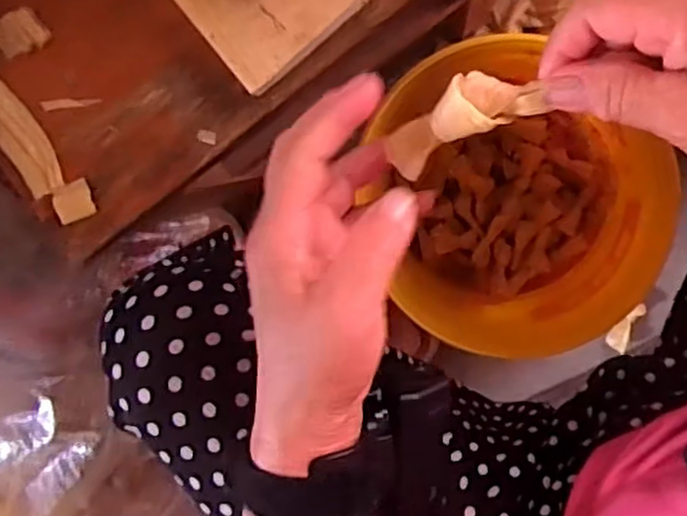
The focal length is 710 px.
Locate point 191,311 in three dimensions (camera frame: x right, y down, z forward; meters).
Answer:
(-0.079, 0.027, 0.385)

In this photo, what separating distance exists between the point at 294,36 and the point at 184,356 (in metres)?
0.174

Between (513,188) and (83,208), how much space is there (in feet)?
1.484

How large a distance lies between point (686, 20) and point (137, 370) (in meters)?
0.304

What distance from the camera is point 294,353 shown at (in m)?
0.284

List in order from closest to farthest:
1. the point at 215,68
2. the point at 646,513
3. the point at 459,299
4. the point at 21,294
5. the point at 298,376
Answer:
the point at 298,376, the point at 646,513, the point at 215,68, the point at 21,294, the point at 459,299

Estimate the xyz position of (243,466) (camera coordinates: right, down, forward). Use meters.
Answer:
(-0.041, 0.086, 0.308)

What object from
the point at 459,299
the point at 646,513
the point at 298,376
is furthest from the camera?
the point at 459,299

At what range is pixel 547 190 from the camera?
27.95 inches

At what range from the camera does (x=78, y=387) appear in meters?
0.531

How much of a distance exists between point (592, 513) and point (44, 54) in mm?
376

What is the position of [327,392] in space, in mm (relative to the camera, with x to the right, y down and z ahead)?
(-6, 52, 284)

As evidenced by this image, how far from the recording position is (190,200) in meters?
0.625

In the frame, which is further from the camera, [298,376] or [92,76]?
[92,76]

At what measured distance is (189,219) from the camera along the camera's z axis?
576 mm

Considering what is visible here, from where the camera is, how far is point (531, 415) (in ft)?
1.617

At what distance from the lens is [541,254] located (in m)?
0.709

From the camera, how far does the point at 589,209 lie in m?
0.716

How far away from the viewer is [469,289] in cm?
72.9

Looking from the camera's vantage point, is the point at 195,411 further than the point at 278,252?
Yes

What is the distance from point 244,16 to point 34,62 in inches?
5.06

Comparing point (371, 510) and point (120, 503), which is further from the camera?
point (120, 503)

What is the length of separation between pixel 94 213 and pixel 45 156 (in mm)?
42
